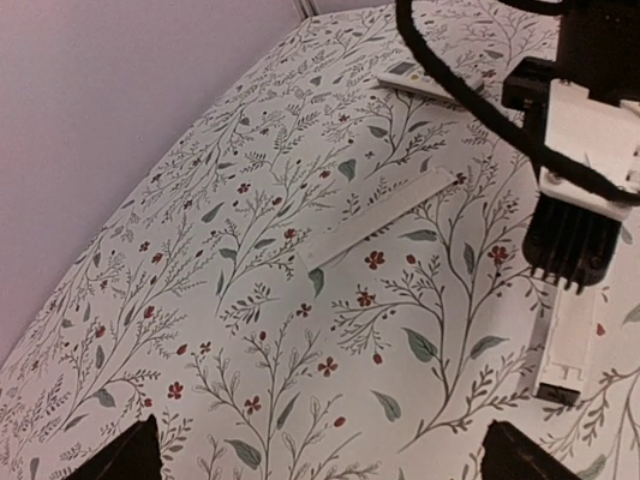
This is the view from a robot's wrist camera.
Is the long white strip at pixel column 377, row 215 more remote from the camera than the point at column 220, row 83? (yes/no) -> No
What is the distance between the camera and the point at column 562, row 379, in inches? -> About 7.4 in
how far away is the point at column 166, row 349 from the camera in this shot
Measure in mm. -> About 344 mm
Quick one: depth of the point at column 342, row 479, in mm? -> About 222 mm
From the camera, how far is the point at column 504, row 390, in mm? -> About 219 mm
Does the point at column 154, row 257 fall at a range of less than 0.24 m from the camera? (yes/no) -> No
